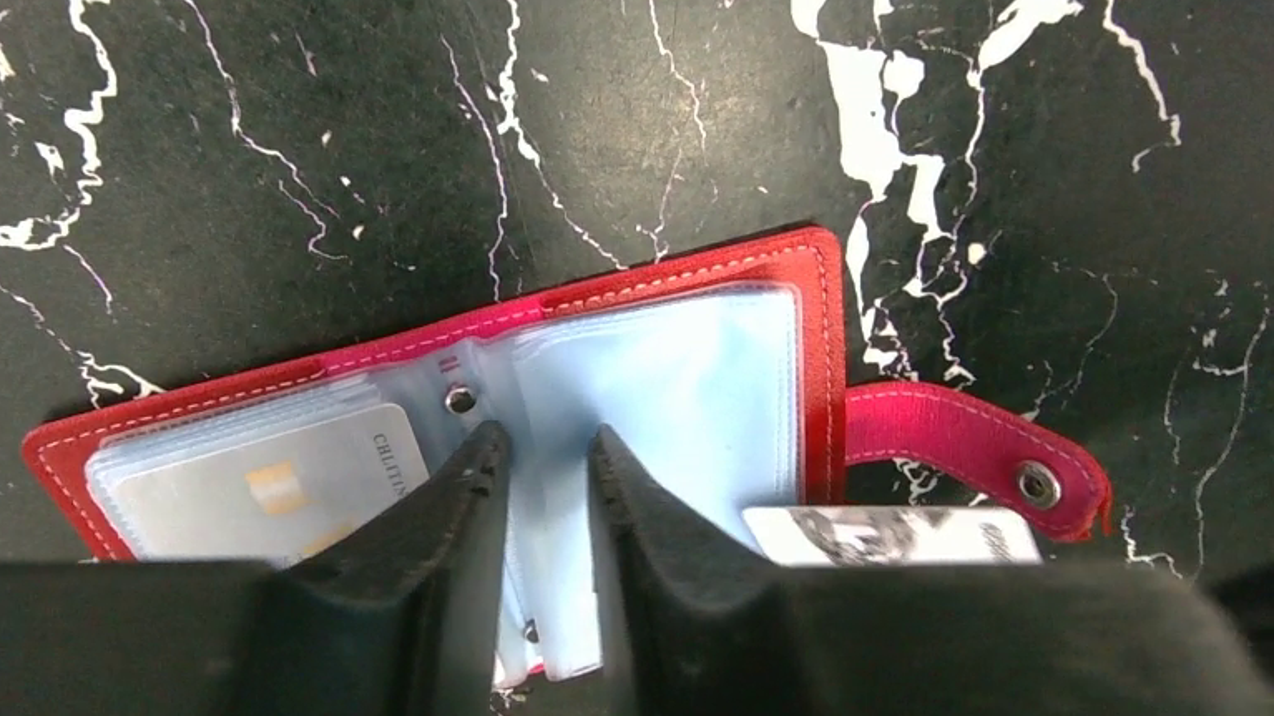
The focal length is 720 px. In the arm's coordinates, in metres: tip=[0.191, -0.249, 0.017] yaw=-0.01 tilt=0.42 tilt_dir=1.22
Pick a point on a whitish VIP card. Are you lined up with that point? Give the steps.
Whitish VIP card: pixel (806, 535)
Where the gripper would land: (545, 432)
Offset right in the image ~ 0.052 m
Offset up in the image ~ -0.018 m
Image right, in the arm's axes = (cos(yaw), sin(yaw)) = (cos(-0.01), sin(-0.01)) = (1.000, -0.010)
Image up, in the arm's axes = (-sin(yaw), cos(yaw)) = (0.010, 1.000)
Move = offset right * image right + offset up * image up = 0.052 * (1.000, -0.010) + (-0.018) * (0.010, 1.000) = (0.052, -0.019) m
New position = tip + move = (0.191, -0.249) + (0.052, -0.019) = (0.243, -0.268) m
Length of the move = sqrt(0.052**2 + (-0.019)**2) = 0.055 m
Lined up (within 0.02 m)? 0.055 >= 0.02, so no
